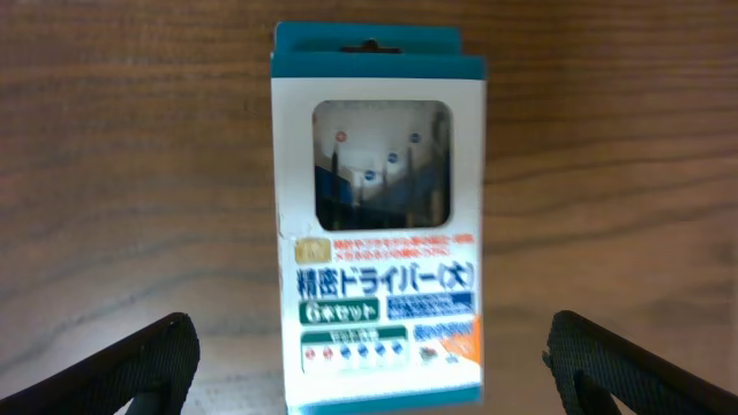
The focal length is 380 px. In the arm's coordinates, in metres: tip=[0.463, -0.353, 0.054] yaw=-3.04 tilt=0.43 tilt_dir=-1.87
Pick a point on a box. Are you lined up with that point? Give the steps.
Box: pixel (377, 85)
Spot straight below the gripper: (347, 301)
Gap right in the picture ≈ 0.008 m
Gap up in the picture ≈ 0.074 m
Picture right, in the arm's axes = (cos(yaw), sin(yaw)) = (cos(-3.04), sin(-3.04)) = (-0.995, -0.101)
Picture up, in the arm's axes = (-sin(yaw), cos(yaw)) = (0.101, -0.995)
Move = gap right · picture right + gap up · picture up = 0.008 · (-0.995, -0.101) + 0.074 · (0.101, -0.995) = (0.000, -0.074) m
Target = tip + move = (0.463, -0.353) + (0.000, -0.074) = (0.463, -0.427) m
Distance to move = √(0.000² + (-0.074)²) = 0.074 m
Lined up (within 0.02 m)? 0.074 ≥ 0.02, so no
